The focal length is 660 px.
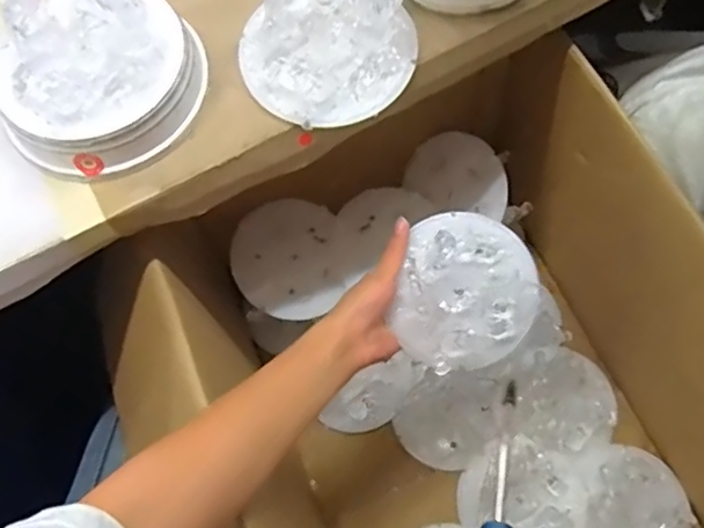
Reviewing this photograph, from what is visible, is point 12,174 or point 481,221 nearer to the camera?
point 12,174

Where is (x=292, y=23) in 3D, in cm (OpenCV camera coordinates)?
(-4.4, -17.8, 49.0)

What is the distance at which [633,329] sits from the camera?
66.7 centimetres

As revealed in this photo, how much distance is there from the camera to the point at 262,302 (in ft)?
2.199

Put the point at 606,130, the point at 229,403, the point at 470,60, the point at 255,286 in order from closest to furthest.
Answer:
the point at 229,403, the point at 470,60, the point at 606,130, the point at 255,286

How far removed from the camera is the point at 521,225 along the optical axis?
77.6 centimetres

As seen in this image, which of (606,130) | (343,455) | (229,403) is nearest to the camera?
(229,403)

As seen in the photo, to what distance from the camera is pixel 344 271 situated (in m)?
0.689

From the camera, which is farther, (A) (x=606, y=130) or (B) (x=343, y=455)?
(B) (x=343, y=455)

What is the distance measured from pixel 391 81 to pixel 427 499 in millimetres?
457

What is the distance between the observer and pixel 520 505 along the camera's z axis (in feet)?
2.291

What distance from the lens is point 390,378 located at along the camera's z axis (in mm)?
759

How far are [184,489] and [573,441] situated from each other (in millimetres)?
476

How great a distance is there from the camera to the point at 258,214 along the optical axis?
26.66 inches

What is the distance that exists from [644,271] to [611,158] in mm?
112

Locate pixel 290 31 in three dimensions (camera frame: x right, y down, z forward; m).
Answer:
(-0.046, -0.172, 0.489)

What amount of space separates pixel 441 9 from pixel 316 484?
19.88 inches

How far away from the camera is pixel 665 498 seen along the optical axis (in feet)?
2.248

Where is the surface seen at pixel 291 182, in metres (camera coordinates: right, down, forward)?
(-0.063, -0.085, 0.687)

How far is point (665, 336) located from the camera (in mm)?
620

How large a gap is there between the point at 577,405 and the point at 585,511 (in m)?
0.115

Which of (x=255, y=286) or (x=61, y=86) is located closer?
(x=61, y=86)

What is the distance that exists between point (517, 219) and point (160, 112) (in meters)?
0.431
